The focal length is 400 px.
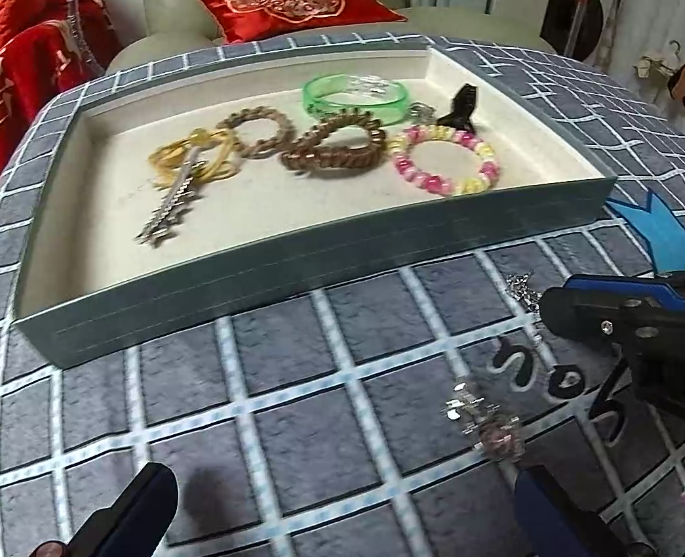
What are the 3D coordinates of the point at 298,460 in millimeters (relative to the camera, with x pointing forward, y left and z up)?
(117, 14, -56)

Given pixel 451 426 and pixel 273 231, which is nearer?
pixel 451 426

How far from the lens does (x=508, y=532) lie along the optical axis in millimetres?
101

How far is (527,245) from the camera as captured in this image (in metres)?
0.188

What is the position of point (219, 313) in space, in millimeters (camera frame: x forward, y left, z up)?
(151, 47, -13)

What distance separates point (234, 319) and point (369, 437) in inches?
2.71

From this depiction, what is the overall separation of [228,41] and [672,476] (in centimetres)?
97.3

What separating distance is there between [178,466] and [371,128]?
19.0 cm

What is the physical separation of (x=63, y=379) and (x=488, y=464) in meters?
0.166

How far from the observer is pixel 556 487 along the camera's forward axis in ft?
0.272

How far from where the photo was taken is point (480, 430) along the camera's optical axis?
0.403ft

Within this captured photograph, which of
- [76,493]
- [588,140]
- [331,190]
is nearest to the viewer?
[76,493]

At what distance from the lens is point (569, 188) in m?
0.172

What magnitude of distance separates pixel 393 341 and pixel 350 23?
2.853 ft

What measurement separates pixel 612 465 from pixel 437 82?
0.313 meters

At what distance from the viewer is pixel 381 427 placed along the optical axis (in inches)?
4.94

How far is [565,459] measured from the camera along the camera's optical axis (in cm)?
11.7

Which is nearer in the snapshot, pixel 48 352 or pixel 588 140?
pixel 48 352

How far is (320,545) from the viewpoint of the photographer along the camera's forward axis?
9.9 centimetres

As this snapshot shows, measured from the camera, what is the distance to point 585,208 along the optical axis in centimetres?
19.1

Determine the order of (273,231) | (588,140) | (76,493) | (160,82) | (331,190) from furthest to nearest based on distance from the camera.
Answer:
(588,140), (160,82), (331,190), (273,231), (76,493)

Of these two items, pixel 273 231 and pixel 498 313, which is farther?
pixel 273 231

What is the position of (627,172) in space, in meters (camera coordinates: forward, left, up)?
(0.262, -0.227, 0.097)
